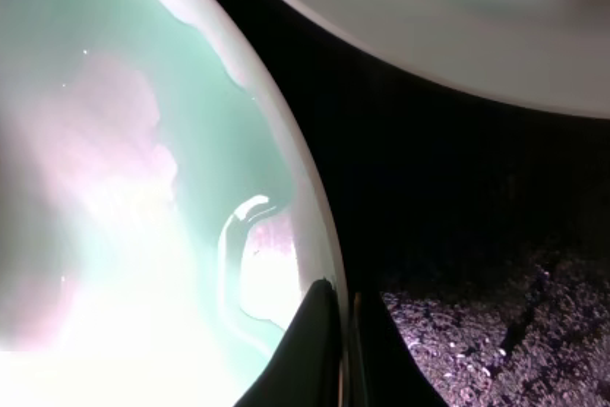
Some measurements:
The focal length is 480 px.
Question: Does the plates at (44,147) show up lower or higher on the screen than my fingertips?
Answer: higher

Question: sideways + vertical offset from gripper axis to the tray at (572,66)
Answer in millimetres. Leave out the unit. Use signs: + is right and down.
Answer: (43, -49)

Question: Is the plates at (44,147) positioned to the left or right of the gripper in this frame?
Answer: left

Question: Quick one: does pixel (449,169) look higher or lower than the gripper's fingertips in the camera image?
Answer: higher

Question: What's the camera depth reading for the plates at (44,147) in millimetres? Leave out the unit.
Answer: 112

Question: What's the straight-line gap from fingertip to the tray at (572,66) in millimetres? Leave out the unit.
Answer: 66

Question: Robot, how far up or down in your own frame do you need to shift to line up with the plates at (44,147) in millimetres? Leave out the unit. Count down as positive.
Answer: -24

